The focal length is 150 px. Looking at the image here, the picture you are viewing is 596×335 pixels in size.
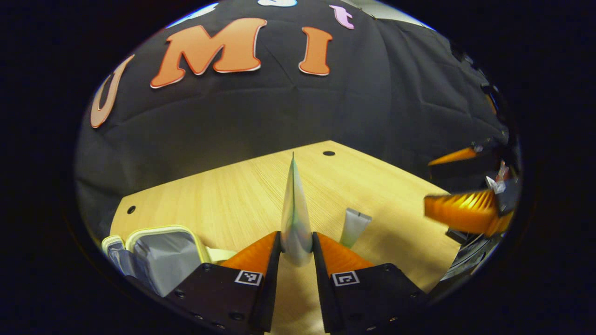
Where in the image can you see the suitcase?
(163, 253)

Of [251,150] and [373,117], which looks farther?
[373,117]

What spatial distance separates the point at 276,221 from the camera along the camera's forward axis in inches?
12.06

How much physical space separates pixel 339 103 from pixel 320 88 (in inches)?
5.50

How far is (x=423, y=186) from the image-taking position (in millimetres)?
376

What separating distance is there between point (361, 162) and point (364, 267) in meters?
0.53

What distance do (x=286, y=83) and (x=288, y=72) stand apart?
0.183ft

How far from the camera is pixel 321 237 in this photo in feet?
0.43

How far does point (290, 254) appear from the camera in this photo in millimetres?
113

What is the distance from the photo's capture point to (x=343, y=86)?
575mm

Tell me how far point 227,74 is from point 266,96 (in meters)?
0.17

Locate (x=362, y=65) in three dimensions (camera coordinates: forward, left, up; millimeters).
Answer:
(536, -337, 622)

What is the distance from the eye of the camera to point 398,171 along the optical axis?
1.545 feet

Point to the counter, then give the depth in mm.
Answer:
(223, 204), 352 mm

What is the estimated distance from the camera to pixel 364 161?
0.55 m

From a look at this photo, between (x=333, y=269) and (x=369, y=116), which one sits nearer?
(x=333, y=269)

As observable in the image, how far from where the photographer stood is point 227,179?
1.519 feet

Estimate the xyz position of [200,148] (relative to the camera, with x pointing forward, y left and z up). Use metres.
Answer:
(0.445, 0.343, 0.089)
